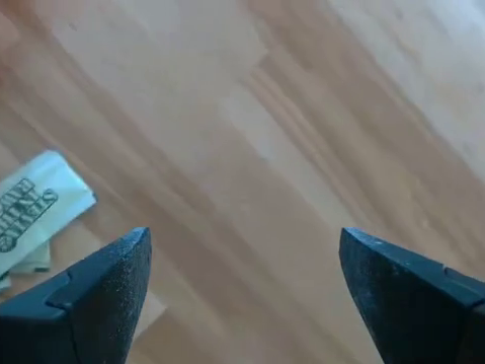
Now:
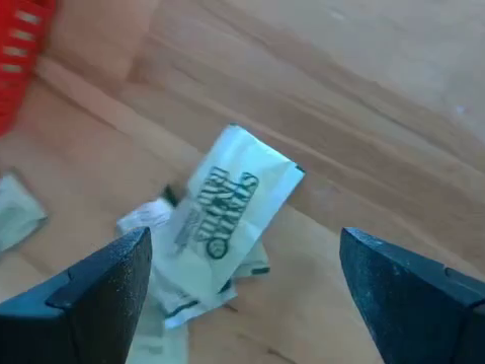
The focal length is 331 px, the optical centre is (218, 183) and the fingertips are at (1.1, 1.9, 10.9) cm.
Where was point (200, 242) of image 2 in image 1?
out of view
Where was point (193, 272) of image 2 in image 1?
out of view
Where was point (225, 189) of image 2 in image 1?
[28, 197]
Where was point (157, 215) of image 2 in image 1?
out of view
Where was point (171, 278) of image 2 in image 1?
out of view
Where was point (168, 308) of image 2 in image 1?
out of view
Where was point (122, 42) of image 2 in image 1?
out of view
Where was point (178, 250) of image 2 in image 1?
out of view
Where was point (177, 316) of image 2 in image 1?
out of view
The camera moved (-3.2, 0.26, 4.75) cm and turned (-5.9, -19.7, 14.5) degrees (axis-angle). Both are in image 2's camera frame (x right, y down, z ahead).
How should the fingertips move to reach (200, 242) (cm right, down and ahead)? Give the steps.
Match in image 1: out of view, so can't triangulate
Estimated depth ≈ 12.1 cm
Right of the camera = (x - centre x) · depth / focal length = (200 - 218) · 12.1 / 331 = -0.7 cm
Down from the camera = (y - centre y) · depth / focal length = (242 - 183) · 12.1 / 331 = 2.2 cm
From the fingertips = (right, down, depth) - fingertips = (-0.7, 2.2, 12.1) - (1.1, 1.9, 10.9) = (-1.8, 0.3, 1.2) cm
Would closing now pinch that exact spot? maybe
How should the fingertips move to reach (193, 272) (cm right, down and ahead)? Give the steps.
Match in image 1: out of view, so can't triangulate
Estimated depth ≈ 12.1 cm
Right of the camera = (x - centre x) · depth / focal length = (193 - 218) · 12.1 / 331 = -0.9 cm
Down from the camera = (y - centre y) · depth / focal length = (272 - 183) · 12.1 / 331 = 3.3 cm
From the fingertips = (right, down, depth) - fingertips = (-0.9, 3.3, 12.1) - (1.1, 1.9, 10.9) = (-2.0, 1.4, 1.2) cm
Would closing now pinch that exact spot? maybe
